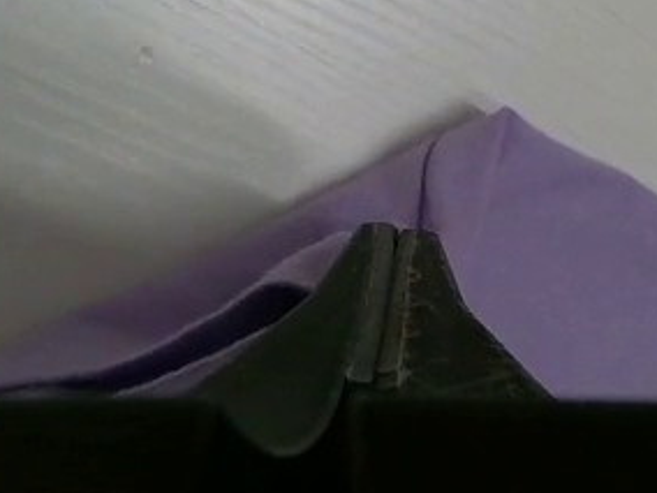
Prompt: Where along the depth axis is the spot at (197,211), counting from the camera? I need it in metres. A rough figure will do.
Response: 0.18 metres

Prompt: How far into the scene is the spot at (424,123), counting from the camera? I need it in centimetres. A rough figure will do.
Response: 19 centimetres

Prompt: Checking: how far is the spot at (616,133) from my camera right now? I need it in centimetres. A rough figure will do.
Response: 21 centimetres

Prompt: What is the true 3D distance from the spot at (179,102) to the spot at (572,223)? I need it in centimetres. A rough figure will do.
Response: 9 centimetres

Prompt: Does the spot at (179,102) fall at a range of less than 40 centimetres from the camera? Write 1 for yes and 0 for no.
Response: 1

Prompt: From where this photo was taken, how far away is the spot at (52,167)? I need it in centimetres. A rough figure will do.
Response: 17 centimetres

